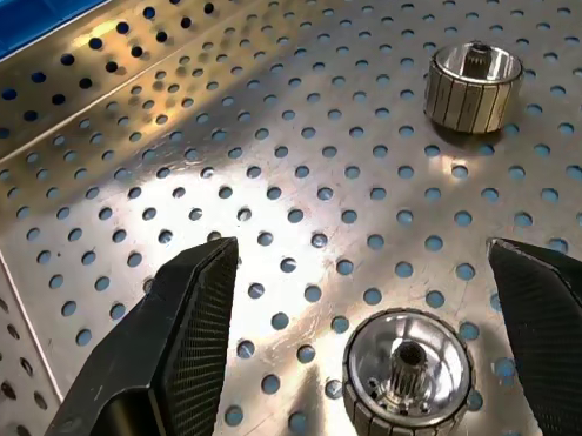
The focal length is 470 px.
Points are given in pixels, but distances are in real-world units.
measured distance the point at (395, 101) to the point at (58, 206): 155 mm
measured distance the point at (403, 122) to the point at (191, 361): 150 mm
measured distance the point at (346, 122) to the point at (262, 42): 71 mm
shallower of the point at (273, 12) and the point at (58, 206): The point at (58, 206)
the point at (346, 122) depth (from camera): 199 mm
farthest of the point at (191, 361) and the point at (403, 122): The point at (403, 122)
